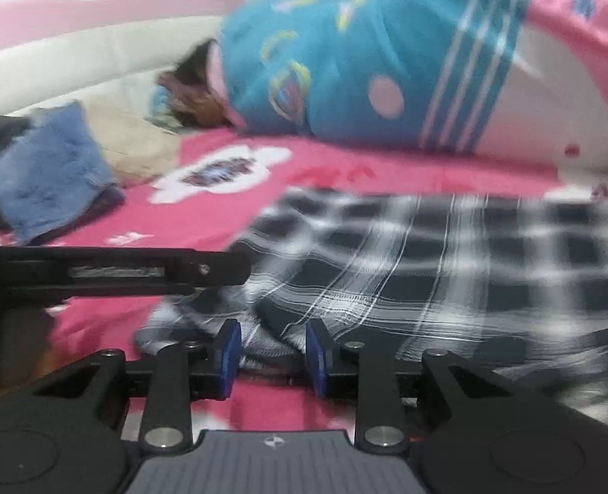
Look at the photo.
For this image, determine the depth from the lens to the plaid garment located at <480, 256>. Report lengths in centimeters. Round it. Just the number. 25
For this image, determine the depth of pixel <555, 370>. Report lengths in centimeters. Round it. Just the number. 14
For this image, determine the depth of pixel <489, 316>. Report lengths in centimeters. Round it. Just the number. 19
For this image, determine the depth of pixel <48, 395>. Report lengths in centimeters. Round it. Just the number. 6
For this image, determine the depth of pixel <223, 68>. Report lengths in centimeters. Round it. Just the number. 86
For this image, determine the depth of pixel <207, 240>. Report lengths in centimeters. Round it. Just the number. 36
